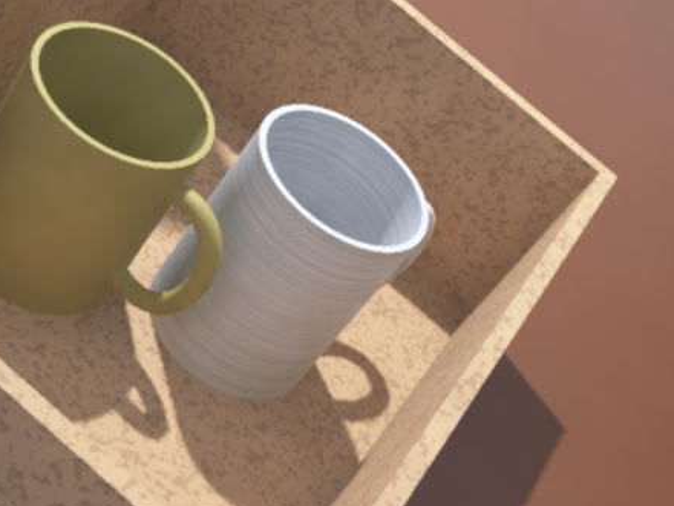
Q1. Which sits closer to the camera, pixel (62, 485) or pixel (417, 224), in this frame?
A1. pixel (62, 485)

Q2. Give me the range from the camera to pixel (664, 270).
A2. approximately 97.3 centimetres

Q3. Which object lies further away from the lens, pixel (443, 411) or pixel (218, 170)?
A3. pixel (218, 170)

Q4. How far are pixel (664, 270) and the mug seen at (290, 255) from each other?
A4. approximately 42.0 centimetres

